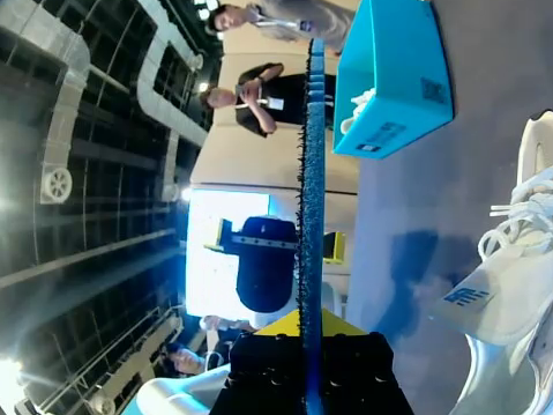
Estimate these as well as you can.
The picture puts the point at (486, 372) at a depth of eleven centimetres.
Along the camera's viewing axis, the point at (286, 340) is eight centimetres out.
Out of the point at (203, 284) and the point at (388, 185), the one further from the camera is the point at (203, 284).
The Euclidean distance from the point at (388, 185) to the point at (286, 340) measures fifty-nine centimetres.
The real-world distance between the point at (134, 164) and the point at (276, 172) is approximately four hundred thirty-five centimetres.
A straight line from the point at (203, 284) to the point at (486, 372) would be one hundred ninety-seven centimetres long.
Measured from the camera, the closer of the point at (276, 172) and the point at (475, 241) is the point at (475, 241).
